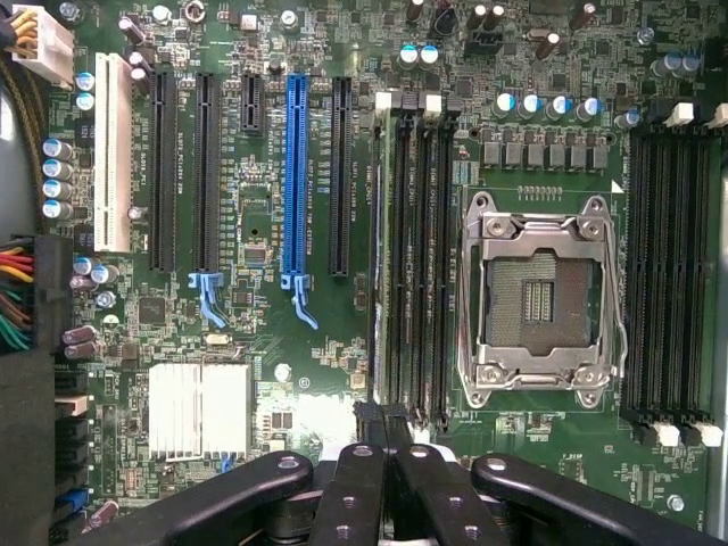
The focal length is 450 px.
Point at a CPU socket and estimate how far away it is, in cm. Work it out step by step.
Position in the image: (539, 329)
Opposite edges: (542, 215), (542, 389)
Size in pixels = 389 − 215 = 174 px
Physical size ≈ 8.3 cm
Depth = focal length × physical size / size in pixels = 450 × 8.3 / 174 = 21.5 cm
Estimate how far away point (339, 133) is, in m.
0.206
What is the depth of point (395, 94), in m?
0.207
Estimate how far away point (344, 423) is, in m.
0.214
